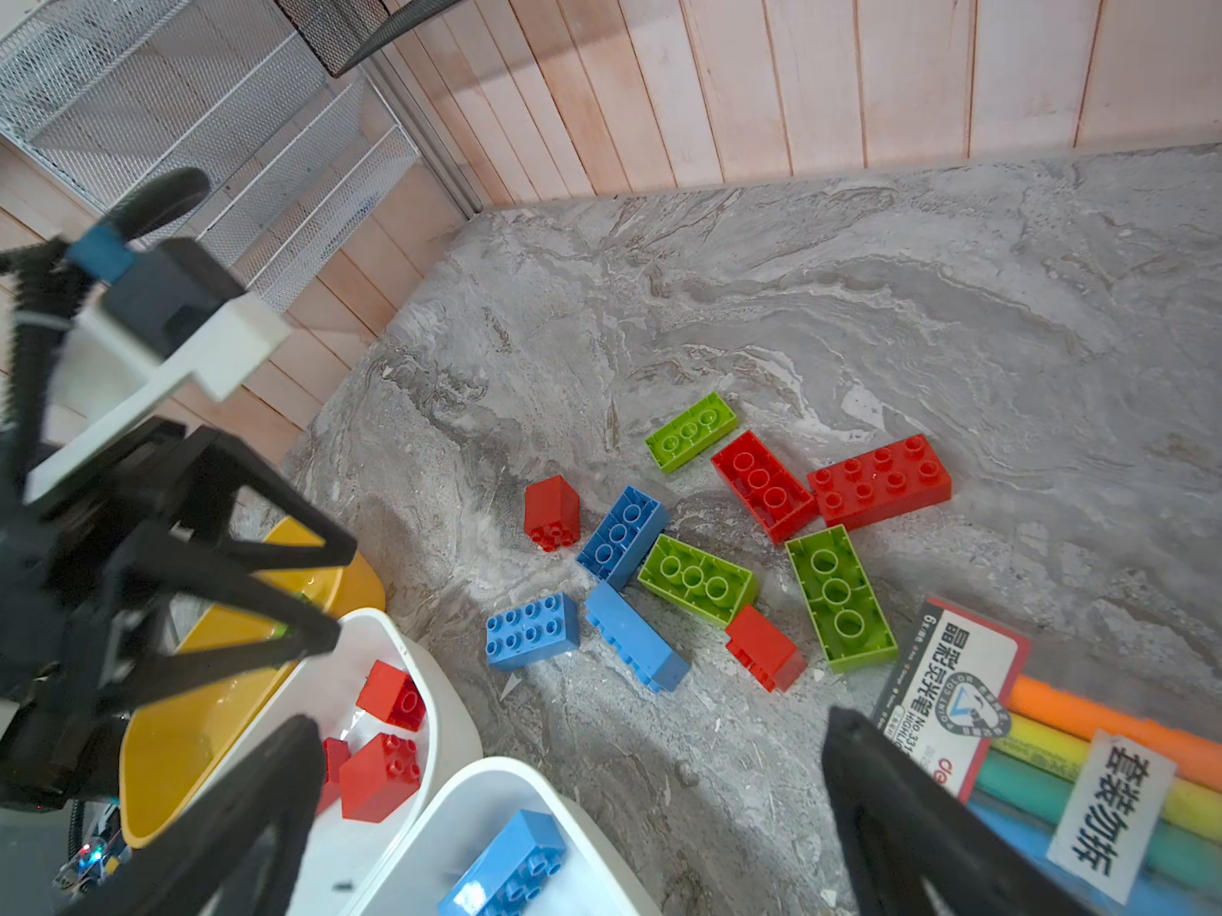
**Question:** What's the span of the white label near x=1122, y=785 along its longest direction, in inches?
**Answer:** 1.9 inches

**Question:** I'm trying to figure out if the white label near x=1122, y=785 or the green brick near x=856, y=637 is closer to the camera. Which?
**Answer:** The white label

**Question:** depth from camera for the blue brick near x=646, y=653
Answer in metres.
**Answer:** 0.290 metres

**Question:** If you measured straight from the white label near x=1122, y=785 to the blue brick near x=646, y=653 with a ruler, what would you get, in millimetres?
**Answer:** 188 millimetres

